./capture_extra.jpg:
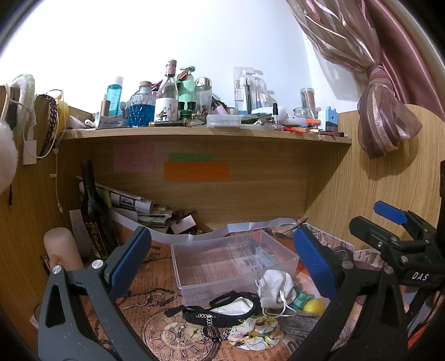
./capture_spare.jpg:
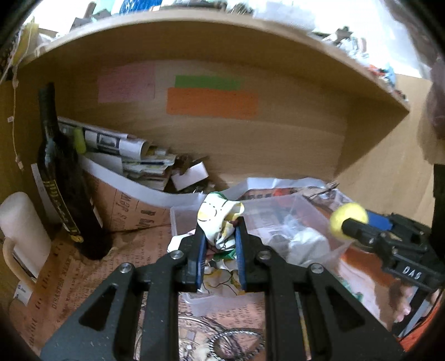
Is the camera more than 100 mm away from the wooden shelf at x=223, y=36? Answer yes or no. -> Yes
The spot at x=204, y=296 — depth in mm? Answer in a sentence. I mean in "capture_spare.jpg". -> The spot at x=204, y=296 sits 139 mm from the camera.
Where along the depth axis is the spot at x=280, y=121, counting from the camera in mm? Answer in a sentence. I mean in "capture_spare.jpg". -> By my estimate, the spot at x=280, y=121 is 393 mm from the camera.
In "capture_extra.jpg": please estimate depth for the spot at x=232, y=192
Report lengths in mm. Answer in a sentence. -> Looking through the camera, the spot at x=232, y=192 is about 569 mm away.
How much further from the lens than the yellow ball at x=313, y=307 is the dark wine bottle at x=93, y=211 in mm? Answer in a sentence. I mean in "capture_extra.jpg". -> The depth of the dark wine bottle at x=93, y=211 exceeds that of the yellow ball at x=313, y=307 by 78 mm.
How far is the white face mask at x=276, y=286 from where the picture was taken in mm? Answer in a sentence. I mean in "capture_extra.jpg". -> The depth of the white face mask at x=276, y=286 is 231 mm.
